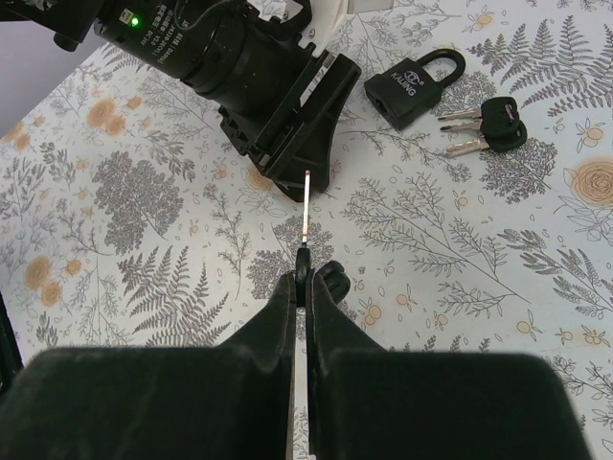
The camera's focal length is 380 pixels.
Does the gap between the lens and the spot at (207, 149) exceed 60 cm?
no

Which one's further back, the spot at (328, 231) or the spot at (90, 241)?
the spot at (90, 241)

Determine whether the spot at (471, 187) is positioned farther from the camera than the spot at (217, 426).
yes

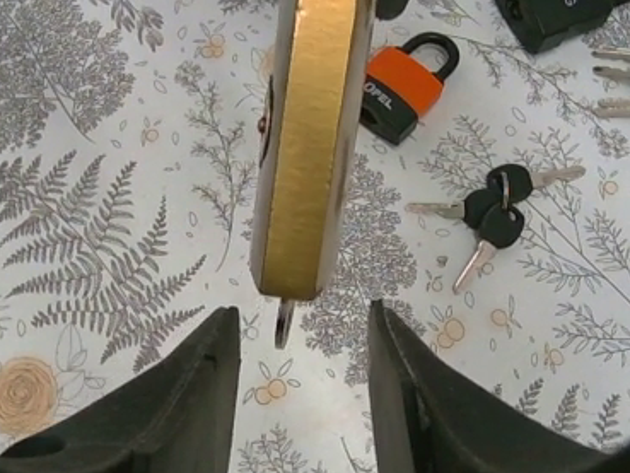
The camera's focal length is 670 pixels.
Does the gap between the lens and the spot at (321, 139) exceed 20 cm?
no

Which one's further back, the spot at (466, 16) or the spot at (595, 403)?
the spot at (466, 16)

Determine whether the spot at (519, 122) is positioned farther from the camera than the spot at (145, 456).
yes

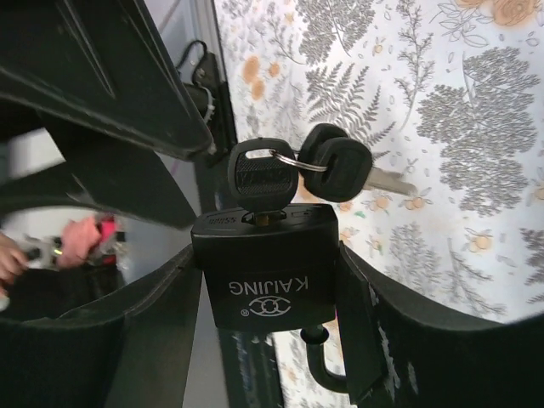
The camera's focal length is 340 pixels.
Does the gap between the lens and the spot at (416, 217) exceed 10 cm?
yes

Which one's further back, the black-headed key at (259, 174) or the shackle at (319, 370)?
the shackle

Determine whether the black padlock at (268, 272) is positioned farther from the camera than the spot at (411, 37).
no

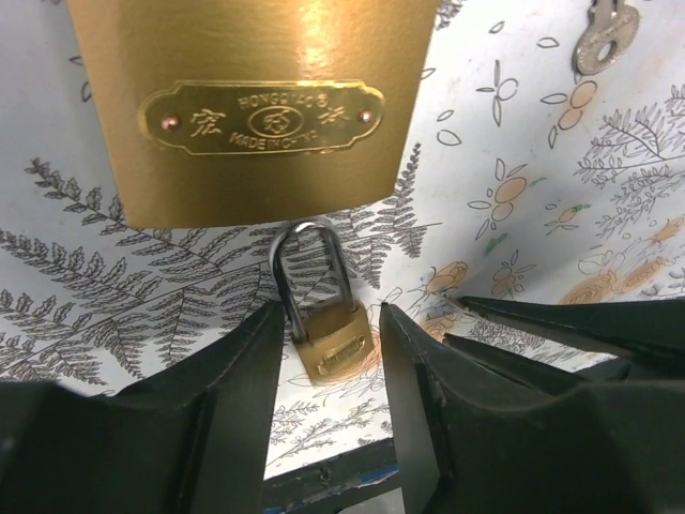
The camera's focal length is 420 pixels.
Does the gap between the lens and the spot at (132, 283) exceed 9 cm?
yes

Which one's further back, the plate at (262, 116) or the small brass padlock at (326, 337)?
the small brass padlock

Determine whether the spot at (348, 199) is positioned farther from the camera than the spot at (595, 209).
no

